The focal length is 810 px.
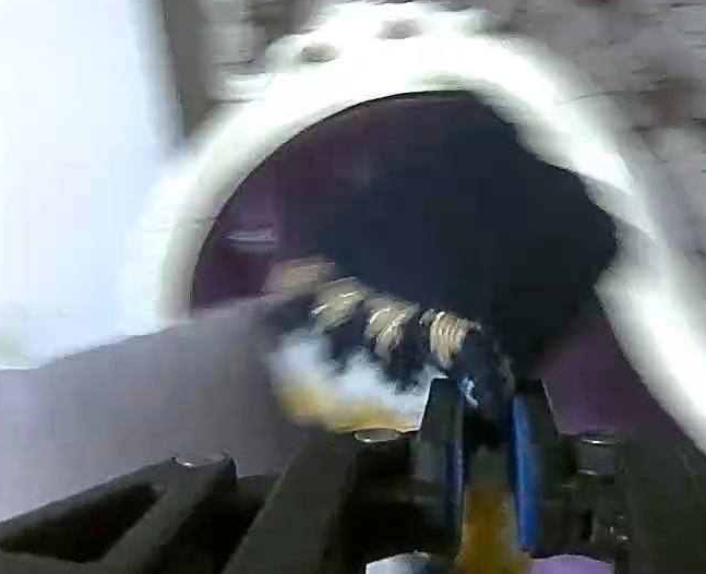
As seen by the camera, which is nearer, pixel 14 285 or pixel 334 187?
pixel 334 187

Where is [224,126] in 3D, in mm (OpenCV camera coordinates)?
(-121, -146, 731)

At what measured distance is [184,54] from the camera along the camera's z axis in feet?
2.639

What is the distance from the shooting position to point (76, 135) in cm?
78.8

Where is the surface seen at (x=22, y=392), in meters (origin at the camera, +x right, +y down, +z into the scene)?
(-0.251, 0.082, 0.573)

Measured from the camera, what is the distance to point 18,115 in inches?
30.12

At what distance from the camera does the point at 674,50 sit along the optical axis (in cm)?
41.7

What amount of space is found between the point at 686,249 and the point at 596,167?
0.092m

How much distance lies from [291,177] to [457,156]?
15.5 cm

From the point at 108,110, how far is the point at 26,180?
0.366 ft

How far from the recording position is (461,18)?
62.6 centimetres

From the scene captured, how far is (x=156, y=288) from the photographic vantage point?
72.6 cm

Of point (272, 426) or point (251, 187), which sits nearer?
point (272, 426)

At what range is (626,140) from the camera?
0.515 meters

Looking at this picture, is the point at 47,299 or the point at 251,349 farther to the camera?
the point at 47,299

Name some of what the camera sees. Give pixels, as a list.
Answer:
- sweater (389, 338)

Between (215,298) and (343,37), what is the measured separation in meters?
0.255

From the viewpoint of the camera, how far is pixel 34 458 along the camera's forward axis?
55.3 centimetres
